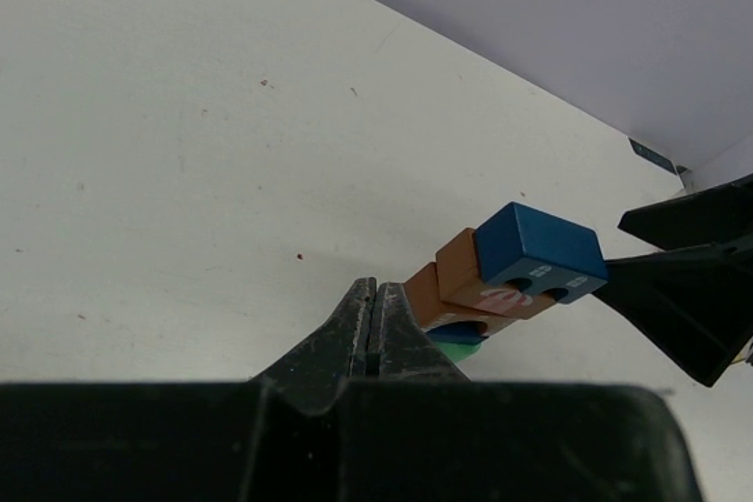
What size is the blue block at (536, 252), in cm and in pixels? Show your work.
Real span ≈ 6.7 cm
Opposite edges: (474, 236), (607, 271)
Apparent span = √((607 − 474)² + (271 − 236)²) = 138 px
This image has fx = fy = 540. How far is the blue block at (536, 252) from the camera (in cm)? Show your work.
Depth = focal length × real span / apparent span = 540 × 6.7 / 138 = 26.2 cm
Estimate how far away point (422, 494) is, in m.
0.030
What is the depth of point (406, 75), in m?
0.567
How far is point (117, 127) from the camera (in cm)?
34.9
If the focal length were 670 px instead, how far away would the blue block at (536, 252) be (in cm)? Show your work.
Depth = focal length × real span / apparent span = 670 × 6.7 / 138 = 32.5 cm
